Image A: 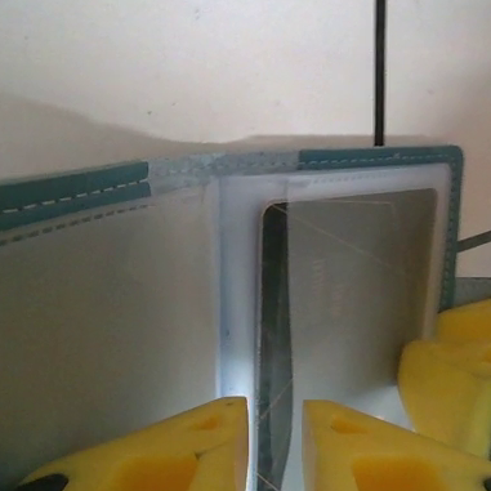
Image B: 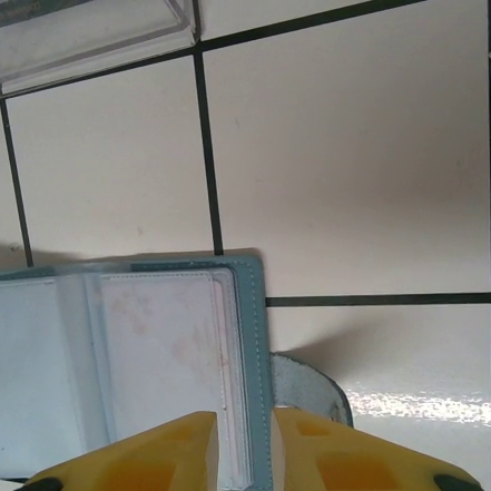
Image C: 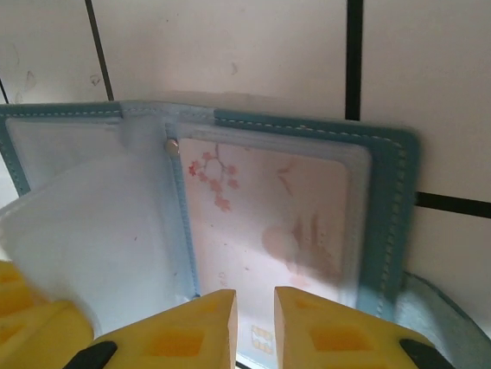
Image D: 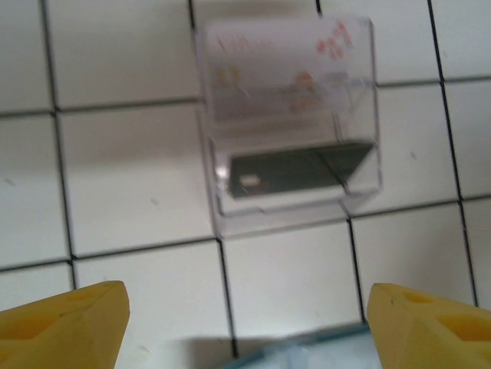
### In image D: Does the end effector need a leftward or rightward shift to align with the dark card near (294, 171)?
right

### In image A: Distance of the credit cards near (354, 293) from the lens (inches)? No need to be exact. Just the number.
5

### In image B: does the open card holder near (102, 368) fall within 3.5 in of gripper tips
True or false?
false

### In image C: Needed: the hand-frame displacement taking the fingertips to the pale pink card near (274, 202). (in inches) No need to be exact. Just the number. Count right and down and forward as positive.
[0, -1, 1]

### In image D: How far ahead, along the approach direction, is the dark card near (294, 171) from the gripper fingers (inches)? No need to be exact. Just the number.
4

